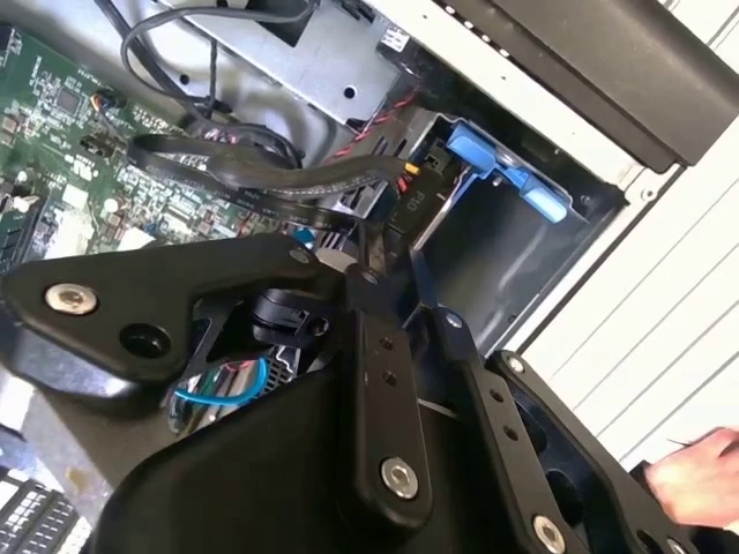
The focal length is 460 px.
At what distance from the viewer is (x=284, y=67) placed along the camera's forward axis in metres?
0.193

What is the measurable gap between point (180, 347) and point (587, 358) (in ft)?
1.185

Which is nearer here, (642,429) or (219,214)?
(219,214)

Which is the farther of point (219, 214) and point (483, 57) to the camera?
point (219, 214)

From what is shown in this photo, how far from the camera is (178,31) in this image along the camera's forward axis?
26.6 cm

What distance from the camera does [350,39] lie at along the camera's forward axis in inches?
7.42

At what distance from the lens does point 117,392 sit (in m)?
0.064

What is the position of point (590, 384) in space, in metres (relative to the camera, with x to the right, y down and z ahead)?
(0.183, 0.091, 0.374)

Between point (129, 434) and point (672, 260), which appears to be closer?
point (129, 434)

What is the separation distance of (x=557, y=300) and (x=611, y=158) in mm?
52

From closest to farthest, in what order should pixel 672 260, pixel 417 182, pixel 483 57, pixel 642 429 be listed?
pixel 483 57
pixel 417 182
pixel 672 260
pixel 642 429

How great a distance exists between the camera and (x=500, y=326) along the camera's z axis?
185 millimetres

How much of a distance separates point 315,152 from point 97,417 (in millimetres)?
248

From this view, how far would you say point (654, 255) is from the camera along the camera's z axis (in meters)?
0.331

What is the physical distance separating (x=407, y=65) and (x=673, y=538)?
14.7 cm

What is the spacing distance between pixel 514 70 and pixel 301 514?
0.412 ft

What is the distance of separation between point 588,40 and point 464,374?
0.334ft

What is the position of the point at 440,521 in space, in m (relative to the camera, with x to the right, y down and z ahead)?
(0.011, 0.038, 0.070)

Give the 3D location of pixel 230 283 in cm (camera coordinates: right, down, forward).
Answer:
(-2.7, 0.2, 9.1)

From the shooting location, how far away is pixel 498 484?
73mm

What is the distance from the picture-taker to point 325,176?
138mm

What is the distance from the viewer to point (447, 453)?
8.4cm

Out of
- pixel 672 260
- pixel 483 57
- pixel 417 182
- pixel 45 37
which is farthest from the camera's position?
pixel 672 260
